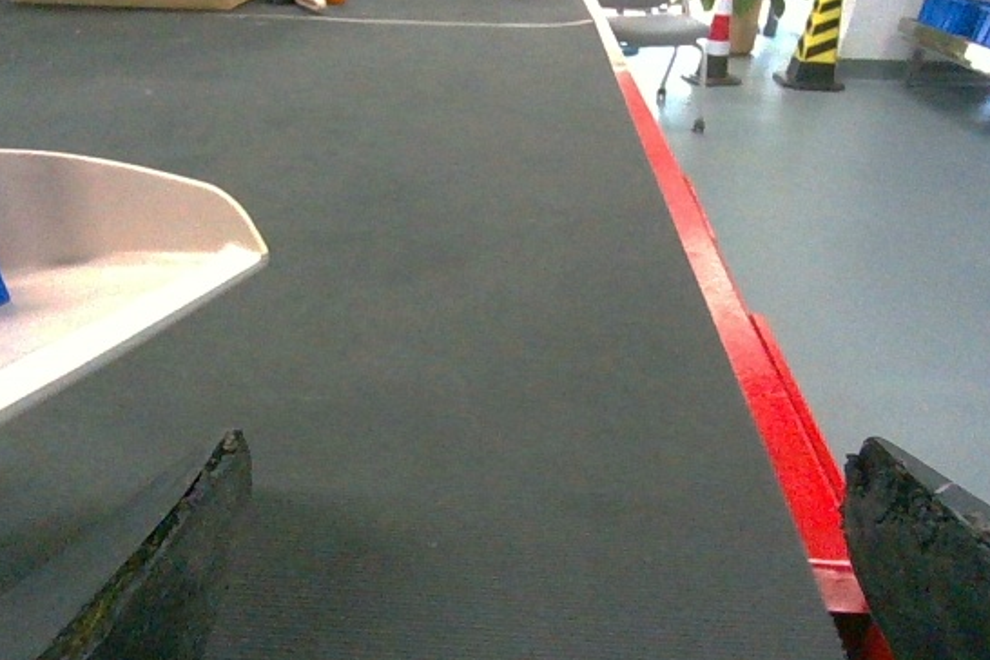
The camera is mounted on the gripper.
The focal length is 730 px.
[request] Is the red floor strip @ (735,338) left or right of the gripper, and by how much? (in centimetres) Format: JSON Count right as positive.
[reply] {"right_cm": 16.9}
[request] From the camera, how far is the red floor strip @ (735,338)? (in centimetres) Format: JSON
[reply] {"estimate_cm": 51.5}
